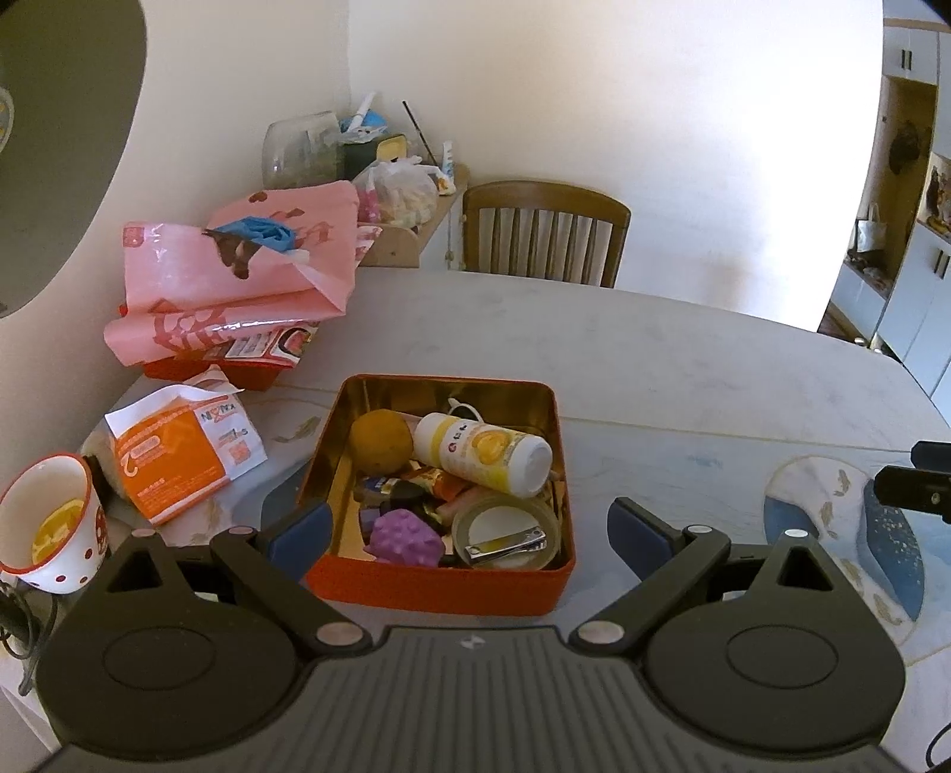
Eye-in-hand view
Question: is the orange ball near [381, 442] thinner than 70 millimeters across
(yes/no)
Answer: yes

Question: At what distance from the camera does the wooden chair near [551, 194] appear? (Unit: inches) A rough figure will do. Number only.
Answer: 43

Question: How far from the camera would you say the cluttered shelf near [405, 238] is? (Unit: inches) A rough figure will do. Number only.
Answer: 27

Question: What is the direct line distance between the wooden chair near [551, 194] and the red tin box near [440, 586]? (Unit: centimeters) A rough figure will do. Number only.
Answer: 109

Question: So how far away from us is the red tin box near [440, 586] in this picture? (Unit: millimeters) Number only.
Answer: 254

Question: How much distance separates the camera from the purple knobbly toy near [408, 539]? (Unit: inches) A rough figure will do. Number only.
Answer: 11

